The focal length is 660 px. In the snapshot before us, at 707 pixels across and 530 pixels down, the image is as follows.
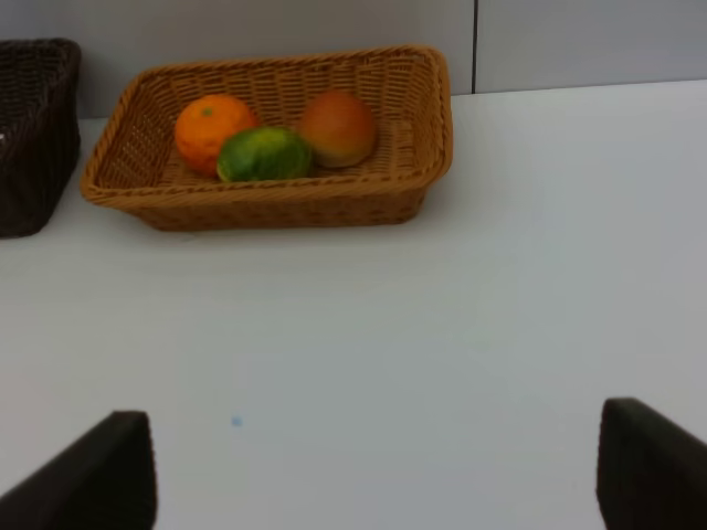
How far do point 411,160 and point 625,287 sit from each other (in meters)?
0.199

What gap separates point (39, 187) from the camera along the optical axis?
0.532 m

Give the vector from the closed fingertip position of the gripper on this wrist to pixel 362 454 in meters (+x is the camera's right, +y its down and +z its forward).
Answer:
(0.002, 0.075, 0.261)

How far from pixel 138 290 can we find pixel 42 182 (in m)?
0.133

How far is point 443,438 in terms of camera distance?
1.252 feet

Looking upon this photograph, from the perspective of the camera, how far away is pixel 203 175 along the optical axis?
557 millimetres

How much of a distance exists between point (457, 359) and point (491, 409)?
0.039 meters

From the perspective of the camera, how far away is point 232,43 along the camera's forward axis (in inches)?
23.73

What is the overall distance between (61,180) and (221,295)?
0.204 m

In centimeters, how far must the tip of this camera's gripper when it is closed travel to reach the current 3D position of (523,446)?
27.8

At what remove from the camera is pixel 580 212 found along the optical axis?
0.497 metres

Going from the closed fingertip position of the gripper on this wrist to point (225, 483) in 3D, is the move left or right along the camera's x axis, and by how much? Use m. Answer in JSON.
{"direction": "left", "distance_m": 0.075}

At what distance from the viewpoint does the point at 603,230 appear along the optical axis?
0.482 m

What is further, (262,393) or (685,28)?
(685,28)

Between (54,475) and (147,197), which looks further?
(147,197)

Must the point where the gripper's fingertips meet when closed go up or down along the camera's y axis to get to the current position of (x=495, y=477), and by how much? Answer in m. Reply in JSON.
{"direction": "down", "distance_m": 0.082}

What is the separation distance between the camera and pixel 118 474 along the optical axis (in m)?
0.104

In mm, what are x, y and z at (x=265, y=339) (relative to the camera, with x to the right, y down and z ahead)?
(-57, 47, 444)

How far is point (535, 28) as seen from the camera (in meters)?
0.572

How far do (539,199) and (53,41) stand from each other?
1.430 feet

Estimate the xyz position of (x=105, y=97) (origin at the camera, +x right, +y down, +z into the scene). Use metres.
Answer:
(-0.240, -0.168, 0.655)

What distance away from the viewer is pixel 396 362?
42.0 cm

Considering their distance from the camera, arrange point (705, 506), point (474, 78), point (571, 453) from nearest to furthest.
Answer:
point (705, 506)
point (571, 453)
point (474, 78)

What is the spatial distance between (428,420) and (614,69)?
1.260 ft

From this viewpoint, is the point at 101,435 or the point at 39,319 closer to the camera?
the point at 101,435

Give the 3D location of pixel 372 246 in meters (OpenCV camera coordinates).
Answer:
(0.016, -0.017, 0.494)

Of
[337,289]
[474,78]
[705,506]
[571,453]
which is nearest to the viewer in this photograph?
[705,506]
